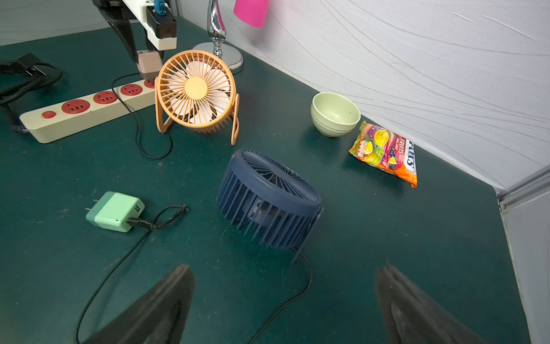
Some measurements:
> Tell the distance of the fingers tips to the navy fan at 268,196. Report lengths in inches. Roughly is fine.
about 5 in
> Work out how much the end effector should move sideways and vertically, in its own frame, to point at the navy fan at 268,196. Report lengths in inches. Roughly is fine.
1 in to the left, then 1 in down
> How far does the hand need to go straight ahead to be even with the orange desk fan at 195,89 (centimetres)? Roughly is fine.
about 31 cm
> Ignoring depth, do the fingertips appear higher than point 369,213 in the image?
no
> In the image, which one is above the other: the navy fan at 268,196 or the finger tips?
the navy fan at 268,196
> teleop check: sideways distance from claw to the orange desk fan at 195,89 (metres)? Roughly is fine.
0.16 m to the left
